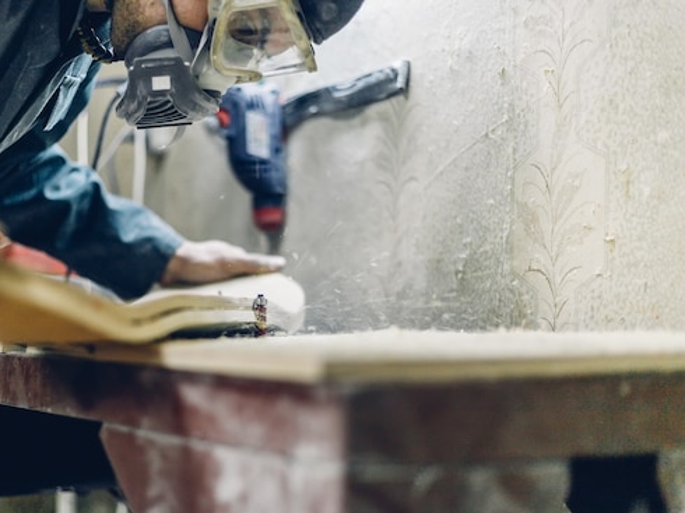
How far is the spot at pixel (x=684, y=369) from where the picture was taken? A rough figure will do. Approx. 72 cm
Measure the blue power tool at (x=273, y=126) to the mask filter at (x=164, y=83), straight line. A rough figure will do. Approx. 38 cm
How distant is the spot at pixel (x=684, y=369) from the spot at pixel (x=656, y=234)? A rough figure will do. Approx. 29 cm
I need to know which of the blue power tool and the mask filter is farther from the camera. The blue power tool
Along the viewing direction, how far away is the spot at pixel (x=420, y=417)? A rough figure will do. Approx. 66 cm
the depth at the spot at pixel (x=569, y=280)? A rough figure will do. Approx. 101 cm
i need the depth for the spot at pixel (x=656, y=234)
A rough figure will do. Approx. 98 cm
